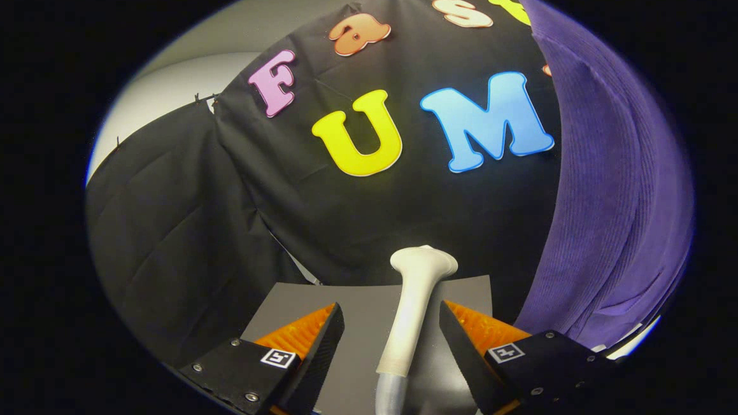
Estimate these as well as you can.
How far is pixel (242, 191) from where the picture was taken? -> approx. 33.3 in
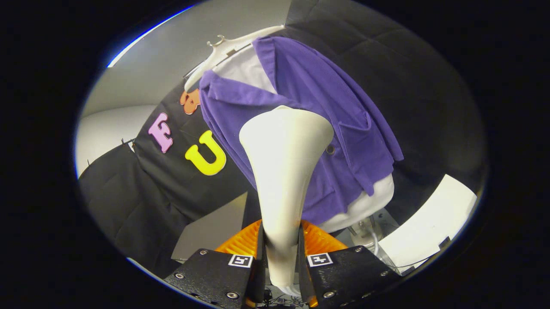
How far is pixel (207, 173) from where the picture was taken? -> approx. 30.6 in
